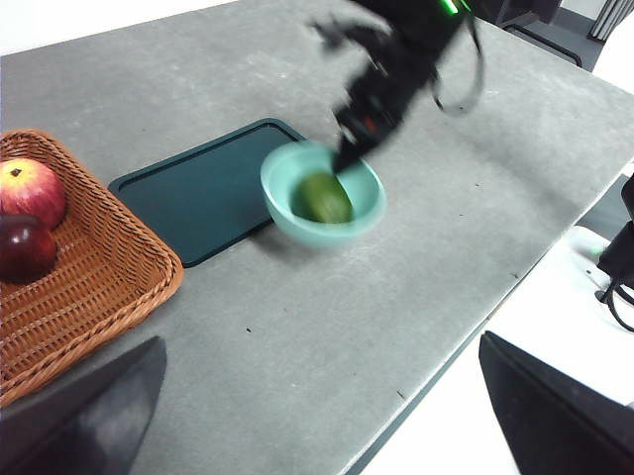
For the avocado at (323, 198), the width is 6.5 centimeters.
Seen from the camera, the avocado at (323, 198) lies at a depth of 48.1 centimeters.
